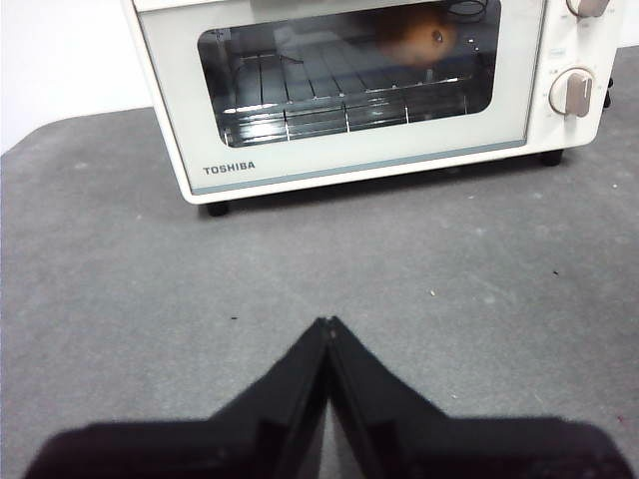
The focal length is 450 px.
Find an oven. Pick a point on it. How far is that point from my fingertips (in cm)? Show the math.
Where the fingertips would meet: at (330, 348), depth ≈ 12.3 cm
Oven: at (359, 170), depth ≈ 38.1 cm
Ahead = object depth - fingertip depth = 38.1 - 12.3 = 25.8 cm
Right of the fingertips ≈ 2.7 cm
Down from the fingertips ≈ -8.9 cm
Straight-line distance = √(ahead² + right² + down²) = √(25.8² + 2.7² + (-8.9)²) = 27.4 cm
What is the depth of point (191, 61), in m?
0.325
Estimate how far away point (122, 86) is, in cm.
71.5
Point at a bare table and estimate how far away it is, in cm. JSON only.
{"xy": [151, 300], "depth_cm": 32.5}
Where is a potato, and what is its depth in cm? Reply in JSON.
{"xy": [418, 34], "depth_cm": 33.9}
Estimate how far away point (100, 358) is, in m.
0.284
